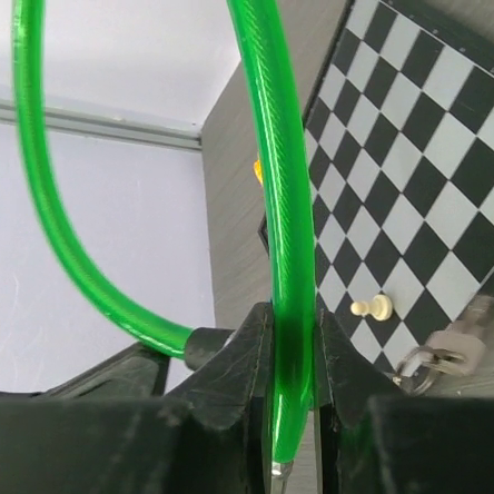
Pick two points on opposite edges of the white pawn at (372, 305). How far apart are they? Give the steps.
Physical size ≈ 3.1 cm
Edge pixels: (355, 301), (392, 310)
Size in pixels = sqrt((392 - 355)^2 + (310 - 301)^2) = 38 px
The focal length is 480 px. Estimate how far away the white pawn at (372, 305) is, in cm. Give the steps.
Depth = focal length * physical size / size in pixels = 480 * 3.1 / 38 = 39.2 cm
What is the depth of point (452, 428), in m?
0.03
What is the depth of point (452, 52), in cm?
34.2
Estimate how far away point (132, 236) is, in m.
0.87
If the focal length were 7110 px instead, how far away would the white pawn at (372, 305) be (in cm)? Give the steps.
Depth = focal length * physical size / size in pixels = 7110 * 3.1 / 38 = 580.0 cm
